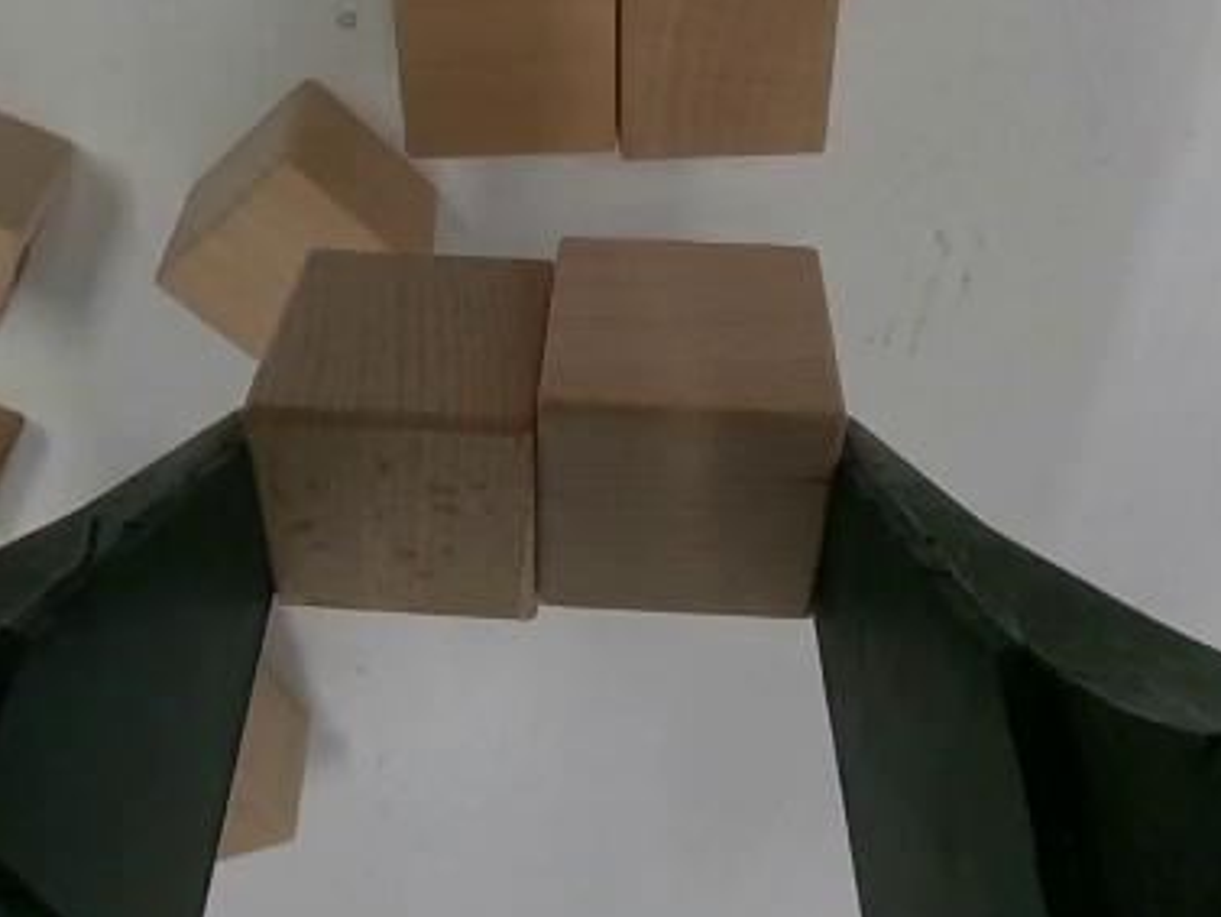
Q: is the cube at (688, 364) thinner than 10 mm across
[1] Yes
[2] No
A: [2]
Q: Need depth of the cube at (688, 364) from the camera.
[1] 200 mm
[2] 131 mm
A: [2]
